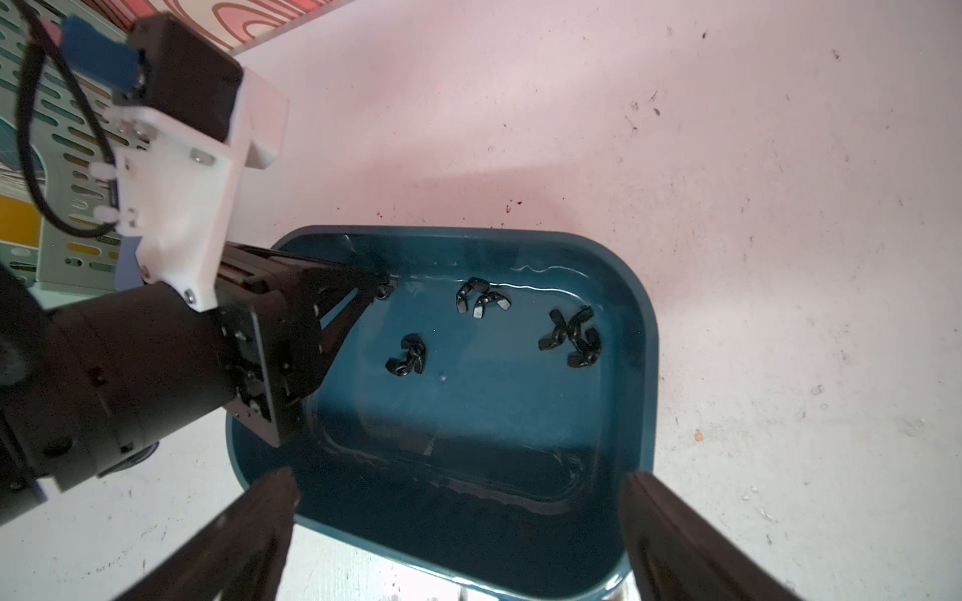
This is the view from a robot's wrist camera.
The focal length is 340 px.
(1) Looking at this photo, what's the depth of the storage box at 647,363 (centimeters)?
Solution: Approximately 16.2 cm.
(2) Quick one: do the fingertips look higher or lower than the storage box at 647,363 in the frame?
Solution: Lower.
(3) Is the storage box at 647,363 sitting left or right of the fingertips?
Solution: Right.
